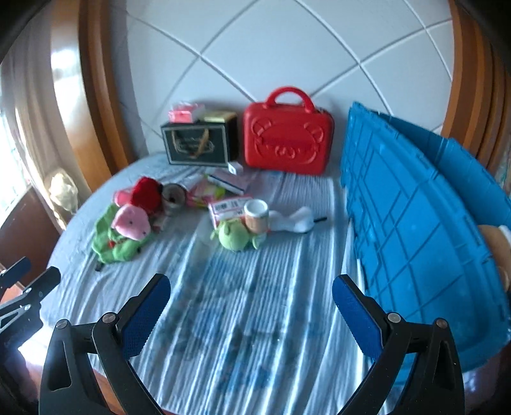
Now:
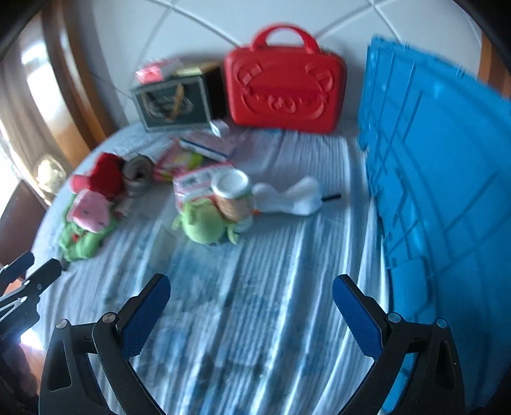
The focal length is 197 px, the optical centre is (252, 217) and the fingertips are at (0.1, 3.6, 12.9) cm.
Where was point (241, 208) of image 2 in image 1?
[262, 225]
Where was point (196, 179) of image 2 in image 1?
[227, 205]
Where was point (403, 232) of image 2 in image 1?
[367, 242]
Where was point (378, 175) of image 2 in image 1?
[351, 203]
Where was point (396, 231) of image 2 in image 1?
[363, 241]
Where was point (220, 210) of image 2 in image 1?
[247, 226]
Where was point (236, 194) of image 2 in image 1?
[261, 214]
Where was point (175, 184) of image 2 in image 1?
[210, 207]
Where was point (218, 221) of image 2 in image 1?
[245, 234]
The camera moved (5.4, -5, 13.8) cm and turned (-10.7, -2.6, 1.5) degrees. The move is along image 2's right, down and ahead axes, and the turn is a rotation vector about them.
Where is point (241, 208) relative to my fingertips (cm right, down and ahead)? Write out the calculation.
Same point in image 1: (262, 225)
Lens distortion: small
Without the rotation = (262, 225) rotated by (10.7, 2.6, -1.5) degrees = (271, 188)
Parallax in x = 271 - 241 = 30 px
Pixels from centre = 271 - 252 = 19 px
Depth = (focal length * move right - pixels from centre * move ahead) / parallax = (197 * 5.4 - 19 * 13.8) / 30 = (1063.8 - 262.2) / 30 = 801.6 / 30 = 26.7 cm
Right of the camera = (x - centre x) * depth / focal length = (241 - 252) * 26.7 / 197 = -1.5 cm
Down from the camera = (y - centre y) * depth / focal length = (208 - 217) * 26.7 / 197 = -1.2 cm
From the fingertips = (right, down, depth) - fingertips = (-1.5, -1.2, 26.7) - (0.1, 3.6, 12.9) = (-1.6, -4.8, 13.8) cm
Between the fingers? no
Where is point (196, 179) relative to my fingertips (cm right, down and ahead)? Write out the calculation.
Same point in image 1: (227, 205)
Lens distortion: small
Without the rotation = (227, 205) rotated by (10.7, 2.6, -1.5) degrees = (235, 168)
Parallax in x = 235 - 196 = 39 px
Pixels from centre = 235 - 252 = -17 px
Depth = (focal length * move right - pixels from centre * move ahead) / parallax = (197 * 5.4 - (-17) * 13.8) / 39 = (1063.8 - (-234.6)) / 39 = 1298.4 / 39 = 33.3 cm
Right of the camera ≈ -9.8 cm
Down from the camera ≈ -6.7 cm
From the fingertips = (right, down, depth) - fingertips = (-9.8, -6.7, 33.3) - (0.1, 3.6, 12.9) = (-9.9, -10.3, 20.4) cm
Between the fingers? no
